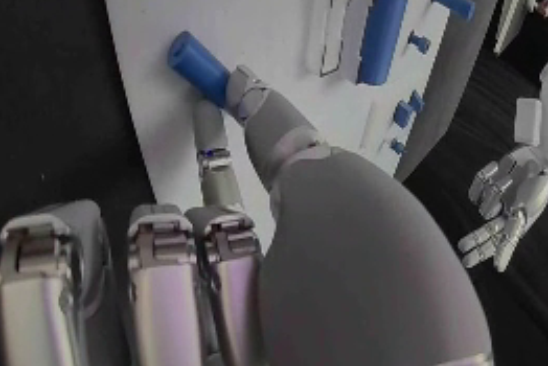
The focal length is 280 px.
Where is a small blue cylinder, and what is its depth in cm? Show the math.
Pixel: (197, 65)
Edge pixels: (171, 41), (227, 98)
Size in the image = √((227 - 171)² + (98 - 41)²) = 80 px
Actual size ≈ 3.2 cm
Depth = focal length · actual size / size in the image = 280 · 3.2 / 80 = 11.2 cm
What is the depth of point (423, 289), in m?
0.053
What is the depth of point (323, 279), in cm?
6.0
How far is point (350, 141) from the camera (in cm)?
28.3
